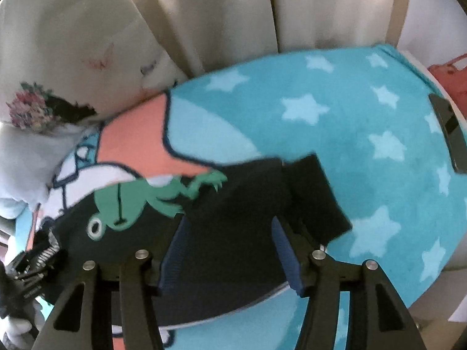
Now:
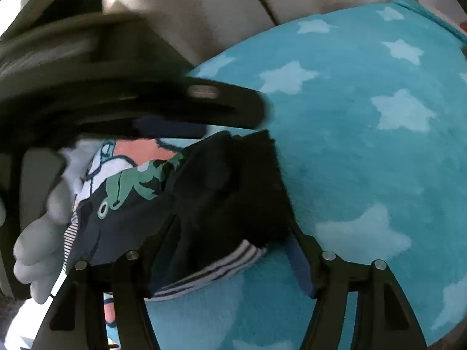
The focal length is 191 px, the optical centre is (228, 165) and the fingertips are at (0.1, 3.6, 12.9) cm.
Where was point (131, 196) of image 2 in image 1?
[145, 214]
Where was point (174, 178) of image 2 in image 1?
[218, 199]
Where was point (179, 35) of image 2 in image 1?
[191, 38]
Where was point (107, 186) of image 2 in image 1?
[96, 200]
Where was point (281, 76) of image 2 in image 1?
[300, 106]
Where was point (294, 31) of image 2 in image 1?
[303, 64]
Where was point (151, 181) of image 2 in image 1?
[177, 199]
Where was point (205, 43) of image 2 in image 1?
[210, 52]
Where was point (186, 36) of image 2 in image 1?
[197, 41]
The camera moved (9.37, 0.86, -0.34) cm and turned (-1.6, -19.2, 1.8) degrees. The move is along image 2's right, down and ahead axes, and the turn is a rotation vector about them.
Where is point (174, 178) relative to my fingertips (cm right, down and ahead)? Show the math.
Match in image 1: (218, 199)
Lens distortion: small
With the camera's turn undone = (218, 199) rotated by (1.6, 19.2, -1.8) degrees = (284, 194)
Parallax in x = 284 - 174 = 110 px
Pixels from centre = 284 - 228 = 56 px
Depth = (focal length * move right - pixels from centre * move ahead) / parallax = (191 * 9.37 - 56 * (-0.34)) / 110 = (1789.67 - (-19.04)) / 110 = 1808.71 / 110 = 16.4 cm
Right of the camera = (x - centre x) * depth / focal length = (174 - 228) * 16.4 / 191 = -4.6 cm
Down from the camera = (y - centre y) * depth / focal length = (178 - 165) * 16.4 / 191 = 1.1 cm
Offset = (right, down, depth) - fingertips = (-4.6, 1.1, 16.4) - (0.1, 3.6, 12.9) = (-4.7, -2.5, 3.5) cm
Between the fingers? no
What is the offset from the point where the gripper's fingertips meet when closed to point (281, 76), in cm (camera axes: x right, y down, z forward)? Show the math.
Match in image 1: (300, 106)
Lens distortion: noticeable, but triangulation still works here
With the camera's turn undone = (300, 106) rotated by (1.6, 19.2, -1.8) degrees = (386, 83)
Parallax in x = 386 - 281 = 105 px
Pixels from centre = 386 - 228 = 158 px
Depth = (focal length * move right - pixels from centre * move ahead) / parallax = (191 * 9.37 - 158 * (-0.34)) / 105 = (1789.67 - (-53.72)) / 105 = 1843.39 / 105 = 17.6 cm
Right of the camera: about 5.4 cm
Down from the camera: about -9.2 cm
Offset = (right, down, depth) - fingertips = (5.4, -9.2, 17.6) - (0.1, 3.6, 12.9) = (5.3, -12.8, 4.7) cm
Between the fingers? no
